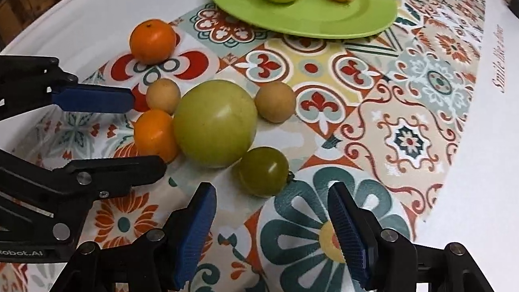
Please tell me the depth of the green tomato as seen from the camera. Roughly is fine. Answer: 127 mm
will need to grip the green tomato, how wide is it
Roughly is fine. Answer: 31 mm
